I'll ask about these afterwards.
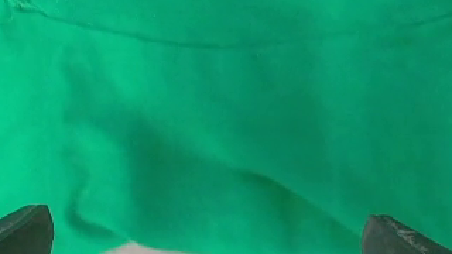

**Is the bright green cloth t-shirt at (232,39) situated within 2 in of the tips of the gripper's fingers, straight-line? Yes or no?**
no

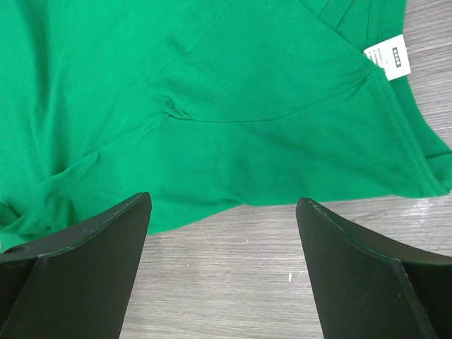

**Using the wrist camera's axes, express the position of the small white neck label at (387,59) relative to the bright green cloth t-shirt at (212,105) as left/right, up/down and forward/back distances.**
right 5.8 in, up 1.0 in, back 2.2 in

